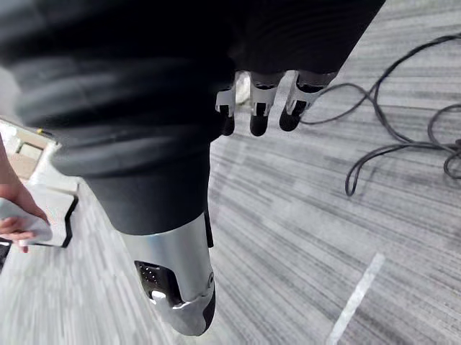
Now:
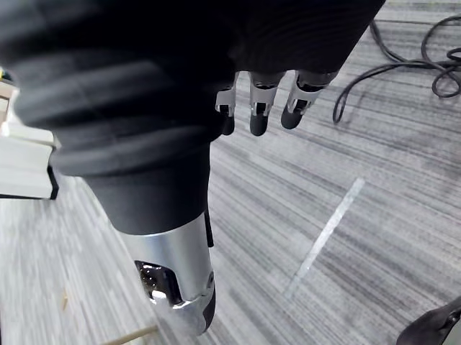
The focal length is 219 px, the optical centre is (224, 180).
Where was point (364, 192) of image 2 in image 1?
[386, 269]
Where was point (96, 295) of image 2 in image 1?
out of view
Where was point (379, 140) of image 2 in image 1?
[396, 215]
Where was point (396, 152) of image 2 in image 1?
[415, 229]
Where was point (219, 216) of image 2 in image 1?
[228, 282]
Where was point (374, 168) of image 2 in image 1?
[393, 244]
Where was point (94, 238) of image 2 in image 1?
[97, 293]
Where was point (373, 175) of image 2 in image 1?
[393, 251]
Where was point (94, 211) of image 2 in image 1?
[101, 263]
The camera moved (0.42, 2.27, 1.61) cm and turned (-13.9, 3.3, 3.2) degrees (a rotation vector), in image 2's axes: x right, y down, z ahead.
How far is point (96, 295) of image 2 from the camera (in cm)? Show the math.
Same point in image 1: out of view, so can't triangulate
Depth by eye ≈ 114.2 cm
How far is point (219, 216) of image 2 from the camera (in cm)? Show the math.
Same point in image 1: (228, 282)
Lens distortion: small
Without the rotation = (228, 282) rotated by (13.9, -3.3, -3.2) degrees = (219, 223)
Parallax in y = 223 - 216 = 7 px, too small to triangulate
Depth by eye ≈ 68.6 cm
